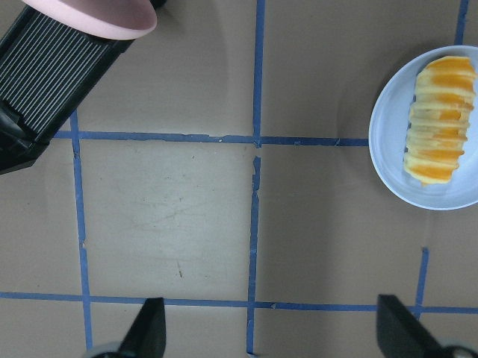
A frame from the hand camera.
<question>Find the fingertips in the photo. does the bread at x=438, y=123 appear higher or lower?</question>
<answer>higher</answer>
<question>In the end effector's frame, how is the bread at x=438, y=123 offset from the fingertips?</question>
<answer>right: 211 mm, up: 95 mm and forward: 249 mm</answer>
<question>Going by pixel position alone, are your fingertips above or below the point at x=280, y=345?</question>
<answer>above</answer>
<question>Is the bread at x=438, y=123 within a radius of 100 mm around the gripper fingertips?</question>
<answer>no</answer>
